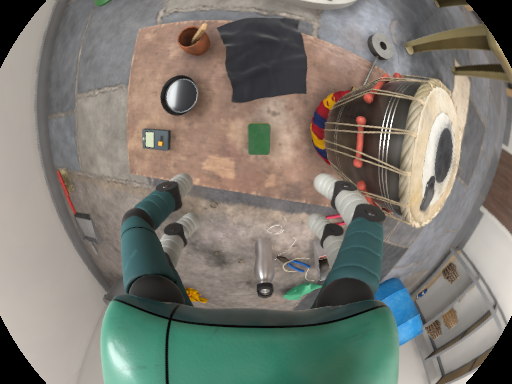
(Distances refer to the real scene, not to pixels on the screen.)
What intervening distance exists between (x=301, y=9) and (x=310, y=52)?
0.173 meters

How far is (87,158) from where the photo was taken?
528 millimetres

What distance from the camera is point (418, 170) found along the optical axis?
15.9 cm

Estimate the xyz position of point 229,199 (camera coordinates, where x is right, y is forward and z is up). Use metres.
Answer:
(-0.099, 0.631, -0.028)

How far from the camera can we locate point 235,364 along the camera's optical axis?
0.059 ft

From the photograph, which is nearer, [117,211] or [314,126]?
[314,126]

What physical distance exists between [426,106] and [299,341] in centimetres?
28.2

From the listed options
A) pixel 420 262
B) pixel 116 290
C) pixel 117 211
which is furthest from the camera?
pixel 420 262

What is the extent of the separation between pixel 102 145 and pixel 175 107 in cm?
42.4

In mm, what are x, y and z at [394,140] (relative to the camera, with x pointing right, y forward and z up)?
(191, 175, 71)

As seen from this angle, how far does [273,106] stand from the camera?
46.6 centimetres

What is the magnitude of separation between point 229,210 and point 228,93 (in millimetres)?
420

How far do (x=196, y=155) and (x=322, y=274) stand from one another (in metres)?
0.807

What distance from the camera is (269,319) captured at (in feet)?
0.096

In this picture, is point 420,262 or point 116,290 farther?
point 420,262

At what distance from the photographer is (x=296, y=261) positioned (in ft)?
2.601

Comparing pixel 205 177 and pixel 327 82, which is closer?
pixel 327 82

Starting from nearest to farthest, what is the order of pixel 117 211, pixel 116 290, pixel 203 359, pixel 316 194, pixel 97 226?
1. pixel 203 359
2. pixel 316 194
3. pixel 117 211
4. pixel 97 226
5. pixel 116 290

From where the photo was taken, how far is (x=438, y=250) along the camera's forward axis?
93.9cm

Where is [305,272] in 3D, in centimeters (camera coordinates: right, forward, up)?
(27.8, 86.3, -45.3)

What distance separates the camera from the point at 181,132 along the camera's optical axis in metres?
0.499

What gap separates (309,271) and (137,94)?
3.747 ft

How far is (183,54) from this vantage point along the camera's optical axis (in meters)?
0.374
